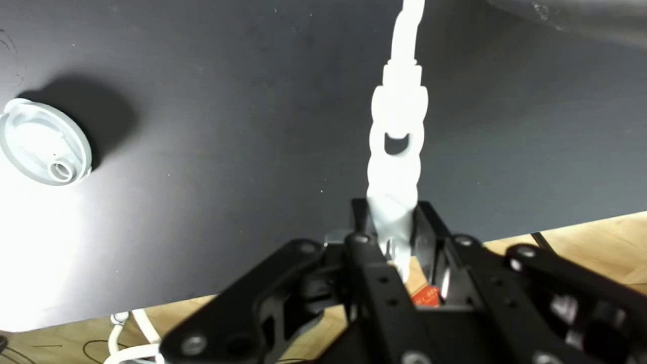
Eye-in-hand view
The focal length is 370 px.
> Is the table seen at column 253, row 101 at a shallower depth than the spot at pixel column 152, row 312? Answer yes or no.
Yes.
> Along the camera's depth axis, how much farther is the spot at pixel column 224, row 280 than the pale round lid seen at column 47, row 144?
Estimated 12.5cm.
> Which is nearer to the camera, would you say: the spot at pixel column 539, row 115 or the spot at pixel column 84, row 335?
The spot at pixel column 539, row 115 is nearer the lens.
